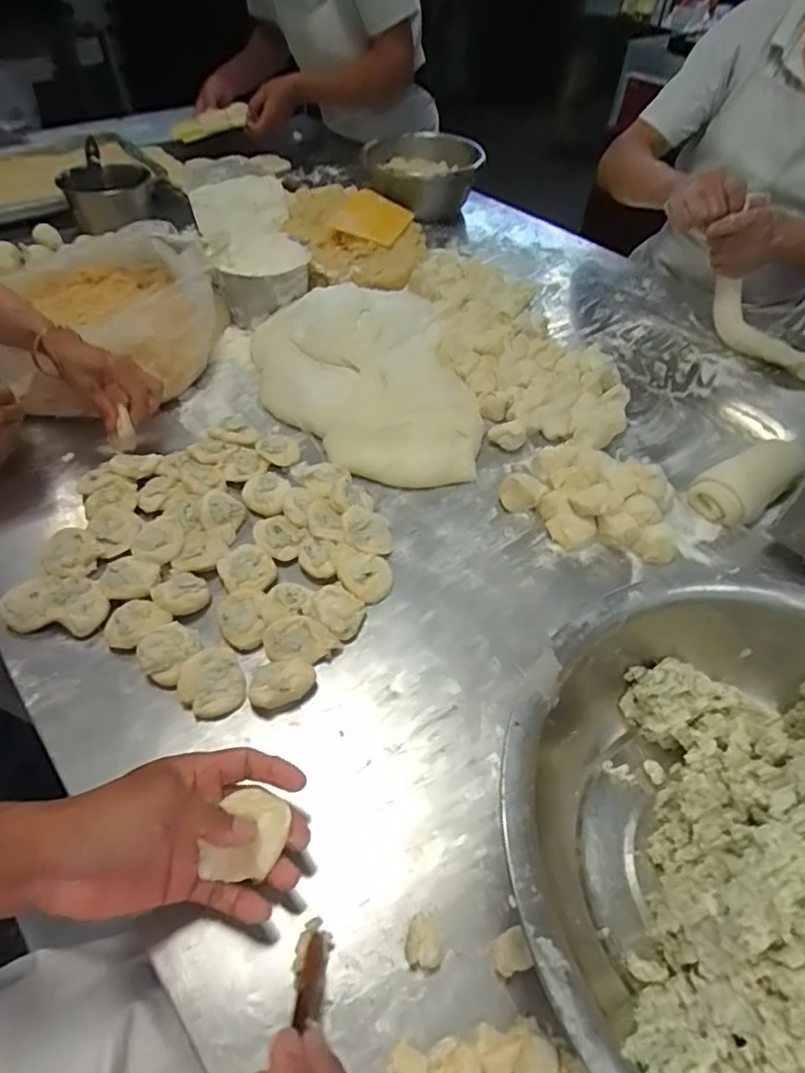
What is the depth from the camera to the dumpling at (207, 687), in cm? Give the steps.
Edge pixels: (212, 646), (212, 720)
Real span parallel to the image plane ≈ 6.5 cm
Span in pixels = 720 - 646 = 74 px
Focal length ≈ 580 px
Distance from the camera = focal length · real span / span in pixels = 580 · 6.5 / 74 = 50.9 cm
